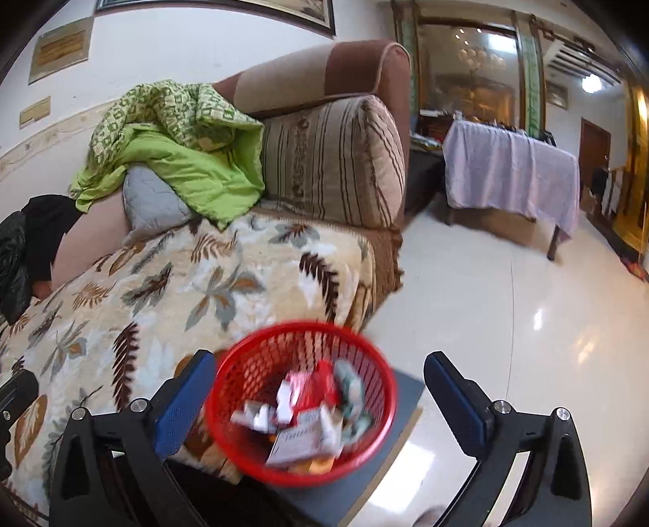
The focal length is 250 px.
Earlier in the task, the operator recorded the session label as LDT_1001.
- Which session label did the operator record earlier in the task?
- The operator recorded the session label LDT_1001.
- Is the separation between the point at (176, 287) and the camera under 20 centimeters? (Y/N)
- N
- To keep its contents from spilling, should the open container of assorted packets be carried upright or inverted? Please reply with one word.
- Upright
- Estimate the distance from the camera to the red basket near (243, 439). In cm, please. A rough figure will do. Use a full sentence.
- In this image, the depth of the red basket near (243, 439) is roughly 24 centimeters.
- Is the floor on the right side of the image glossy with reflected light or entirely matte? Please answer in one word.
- Glossy
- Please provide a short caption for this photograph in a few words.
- Red basket beside a leaf-patterned sofa
